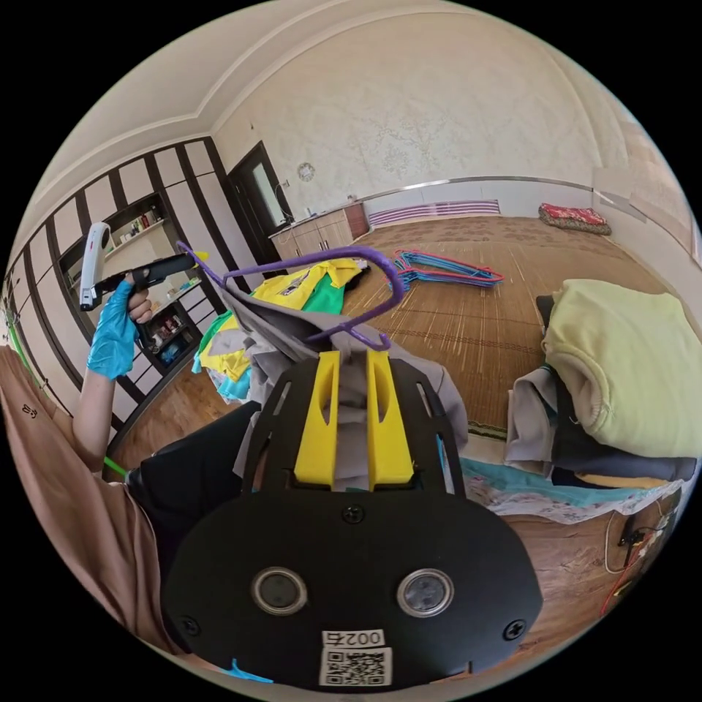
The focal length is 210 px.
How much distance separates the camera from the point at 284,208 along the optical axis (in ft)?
8.137

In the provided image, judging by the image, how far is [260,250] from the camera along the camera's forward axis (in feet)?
10.511

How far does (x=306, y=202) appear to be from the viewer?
7.475 ft

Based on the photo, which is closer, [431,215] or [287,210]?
[431,215]

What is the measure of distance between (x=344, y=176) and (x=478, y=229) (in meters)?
1.687

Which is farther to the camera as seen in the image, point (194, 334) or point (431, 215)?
point (194, 334)

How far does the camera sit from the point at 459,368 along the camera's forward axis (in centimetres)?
34.5

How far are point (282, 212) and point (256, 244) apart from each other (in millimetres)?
889

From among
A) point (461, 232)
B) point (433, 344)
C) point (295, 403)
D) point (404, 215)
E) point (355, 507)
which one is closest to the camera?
point (355, 507)

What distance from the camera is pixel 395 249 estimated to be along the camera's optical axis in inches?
44.46

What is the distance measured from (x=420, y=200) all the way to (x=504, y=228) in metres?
1.013

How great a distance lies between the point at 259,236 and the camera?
3065 millimetres

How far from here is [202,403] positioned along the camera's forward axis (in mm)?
1600

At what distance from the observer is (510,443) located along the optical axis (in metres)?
0.204

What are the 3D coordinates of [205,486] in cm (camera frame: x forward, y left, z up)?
(23.9, 24.2, -21.6)

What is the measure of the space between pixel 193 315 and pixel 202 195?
1963 millimetres

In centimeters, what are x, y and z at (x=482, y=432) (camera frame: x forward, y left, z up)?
(24.7, -18.5, -11.2)

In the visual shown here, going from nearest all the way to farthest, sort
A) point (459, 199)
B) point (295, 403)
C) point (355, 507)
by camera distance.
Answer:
point (355, 507)
point (295, 403)
point (459, 199)

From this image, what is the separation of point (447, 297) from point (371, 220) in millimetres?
2068

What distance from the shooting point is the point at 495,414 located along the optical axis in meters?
0.258

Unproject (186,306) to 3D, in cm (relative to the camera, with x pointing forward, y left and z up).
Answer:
(240.4, 249.1, 71.9)

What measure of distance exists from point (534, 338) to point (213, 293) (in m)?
3.657

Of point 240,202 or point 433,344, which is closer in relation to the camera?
point 433,344
